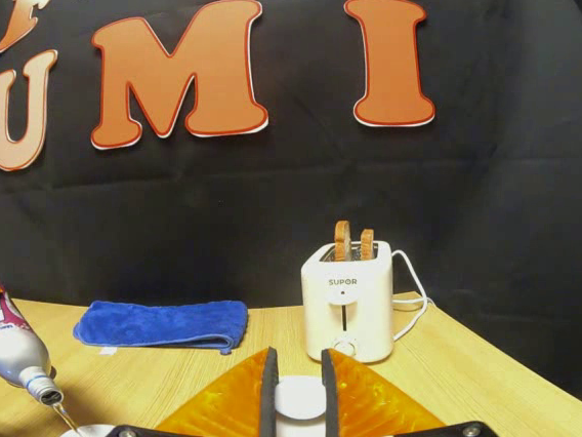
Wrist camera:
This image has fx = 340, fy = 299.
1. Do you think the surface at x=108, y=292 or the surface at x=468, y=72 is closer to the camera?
surface at x=468, y=72
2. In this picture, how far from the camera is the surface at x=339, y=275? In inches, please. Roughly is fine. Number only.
15
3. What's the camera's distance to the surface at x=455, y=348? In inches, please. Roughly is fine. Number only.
15
